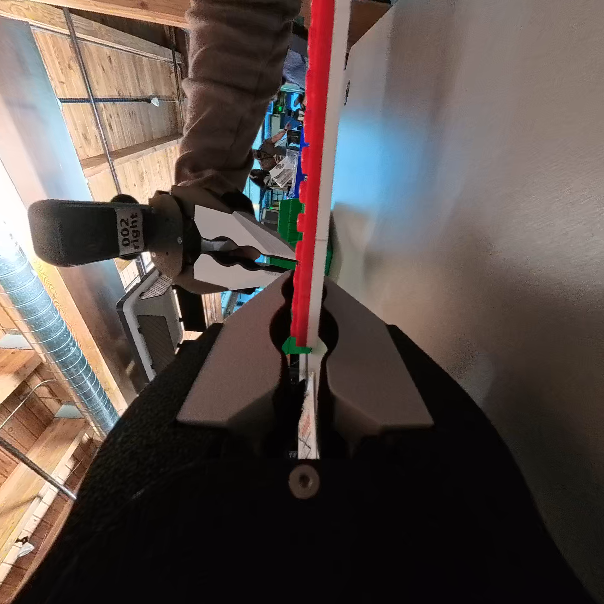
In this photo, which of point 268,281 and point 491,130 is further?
point 268,281

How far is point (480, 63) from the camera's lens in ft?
0.370

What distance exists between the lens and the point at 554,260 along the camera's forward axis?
0.074 metres

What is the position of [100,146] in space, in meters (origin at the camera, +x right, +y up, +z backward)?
(-2.655, 2.051, -3.406)

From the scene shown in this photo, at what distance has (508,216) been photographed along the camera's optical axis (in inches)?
3.57

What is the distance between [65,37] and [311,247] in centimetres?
466.6

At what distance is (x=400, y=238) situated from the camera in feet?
0.577

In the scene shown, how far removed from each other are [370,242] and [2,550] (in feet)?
13.252

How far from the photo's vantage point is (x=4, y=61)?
1.474 meters

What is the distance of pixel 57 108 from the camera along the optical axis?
5.283 ft

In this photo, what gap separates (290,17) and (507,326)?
0.328m

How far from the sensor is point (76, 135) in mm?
3008

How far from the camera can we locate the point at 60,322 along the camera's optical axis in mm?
2102

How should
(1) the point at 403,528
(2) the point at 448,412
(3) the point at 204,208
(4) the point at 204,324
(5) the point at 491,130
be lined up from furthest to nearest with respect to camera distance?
(4) the point at 204,324 → (3) the point at 204,208 → (5) the point at 491,130 → (2) the point at 448,412 → (1) the point at 403,528

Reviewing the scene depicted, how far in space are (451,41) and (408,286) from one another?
0.432ft

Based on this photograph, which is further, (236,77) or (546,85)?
(236,77)

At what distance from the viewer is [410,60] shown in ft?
0.619

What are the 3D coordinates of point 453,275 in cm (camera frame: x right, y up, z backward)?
(6.8, 1.2, -11.8)

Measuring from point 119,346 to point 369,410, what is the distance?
369.2 cm

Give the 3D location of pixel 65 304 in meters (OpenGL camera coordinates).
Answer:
(-2.242, -0.019, -2.463)

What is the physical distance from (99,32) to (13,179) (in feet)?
7.723

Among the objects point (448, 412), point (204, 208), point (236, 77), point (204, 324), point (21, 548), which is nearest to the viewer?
point (448, 412)

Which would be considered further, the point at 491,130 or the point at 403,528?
the point at 491,130
